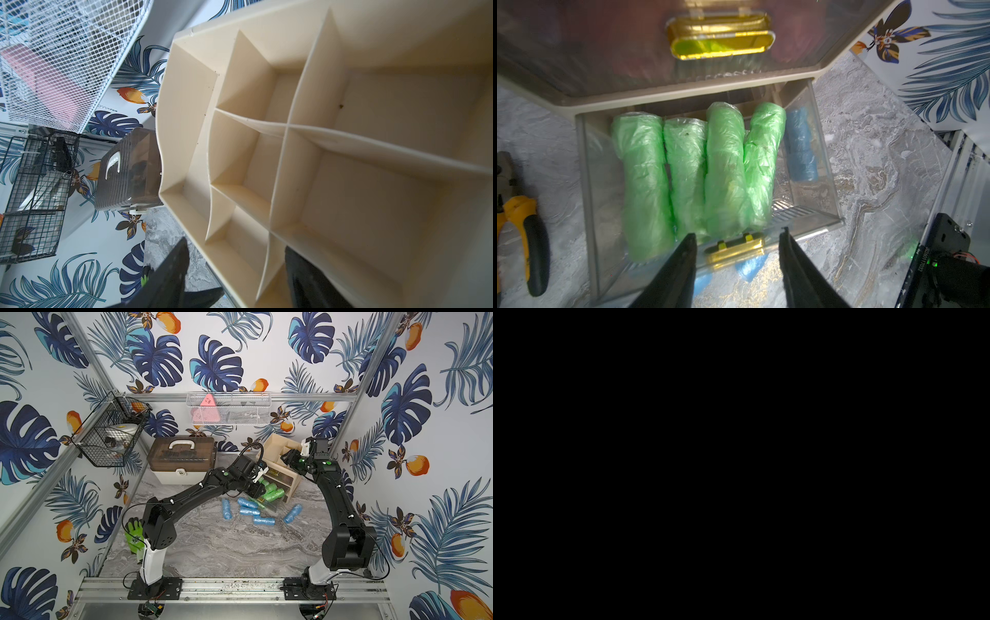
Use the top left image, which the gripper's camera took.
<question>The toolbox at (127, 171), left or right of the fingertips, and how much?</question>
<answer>left 26.7 cm</answer>
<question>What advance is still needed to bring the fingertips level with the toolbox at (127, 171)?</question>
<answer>around 28.3 cm</answer>
